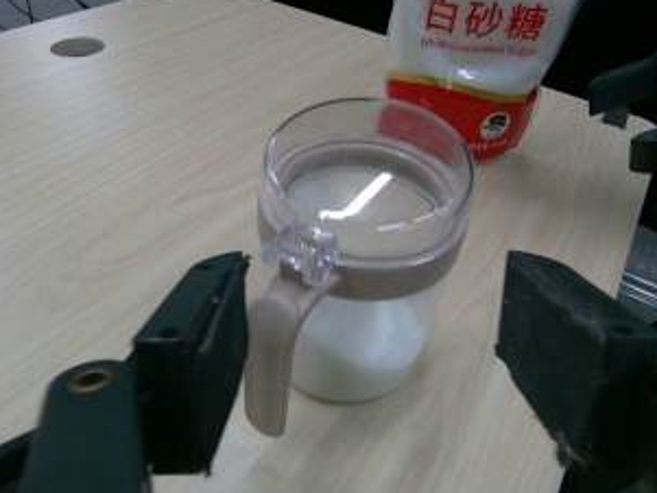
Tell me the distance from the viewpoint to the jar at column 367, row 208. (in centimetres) Looking through the camera, the jar at column 367, row 208 is about 17.2 centimetres away.
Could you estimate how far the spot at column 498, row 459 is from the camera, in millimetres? Seen from the camera, the spot at column 498, row 459 lies at a depth of 206 millimetres.
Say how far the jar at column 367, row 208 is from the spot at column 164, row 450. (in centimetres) The distance separating the jar at column 367, row 208 and the spot at column 164, row 450 is roughly 11.7 centimetres.
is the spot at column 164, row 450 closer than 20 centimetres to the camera yep
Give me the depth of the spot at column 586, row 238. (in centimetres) The spot at column 586, row 238 has a depth from the camera of 31.6 centimetres.
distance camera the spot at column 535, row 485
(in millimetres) The estimated depth of the spot at column 535, row 485 from the camera is 198 millimetres.
